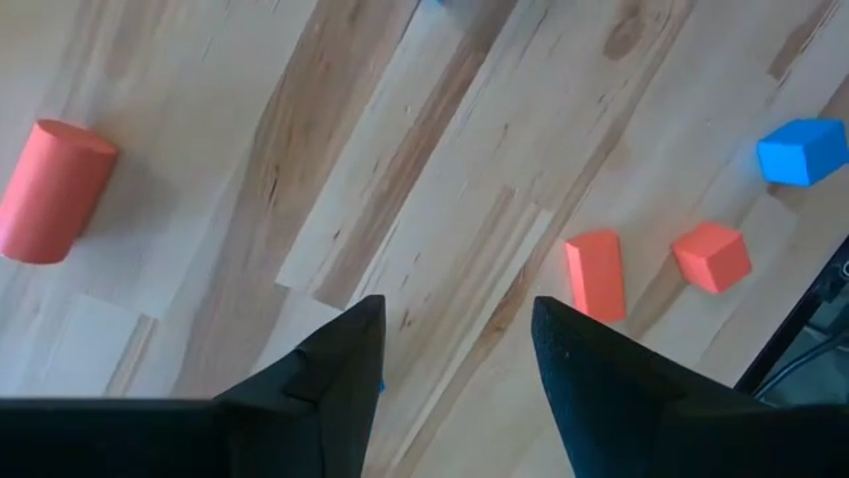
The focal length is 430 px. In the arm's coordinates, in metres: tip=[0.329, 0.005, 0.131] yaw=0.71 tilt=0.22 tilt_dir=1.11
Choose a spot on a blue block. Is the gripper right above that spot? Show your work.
Blue block: pixel (803, 152)
Where the gripper would land: (396, 212)
Error right in the picture ≈ 0.241 m
Error up in the picture ≈ 0.032 m
Picture right, in the arm's axes = (cos(yaw), sin(yaw)) = (cos(0.71), sin(0.71)) = (0.758, 0.652)
Picture up, in the arm's axes = (-sin(yaw), cos(yaw)) = (-0.652, 0.758)
Move = error right * picture right + error up * picture up = 0.241 * (0.758, 0.652) + 0.032 * (-0.652, 0.758) = (0.162, 0.181) m
New position = tip + move = (0.329, 0.005) + (0.162, 0.181) = (0.491, 0.186) m
Length of the move = sqrt(0.162^2 + 0.181^2) = 0.243 m
Lined up (within 0.02 m)? 0.243 >= 0.02, so no
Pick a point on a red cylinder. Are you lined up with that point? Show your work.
Red cylinder: pixel (66, 163)
Where the gripper would land: (396, 212)
Error right in the picture ≈ -0.145 m
Error up in the picture ≈ 0.034 m
Picture right, in the arm's axes = (cos(yaw), sin(yaw)) = (cos(0.71), sin(0.71)) = (0.758, 0.652)
Picture up, in the arm's axes = (-sin(yaw), cos(yaw)) = (-0.652, 0.758)
Move = error right * picture right + error up * picture up = -0.145 * (0.758, 0.652) + 0.034 * (-0.652, 0.758) = (-0.132, -0.069) m
New position = tip + move = (0.329, 0.005) + (-0.132, -0.069) = (0.197, -0.064) m
Length of the move = sqrt((-0.132)^2 + (-0.069)^2) = 0.149 m
Lined up (within 0.02 m)? 0.149 >= 0.02, so no
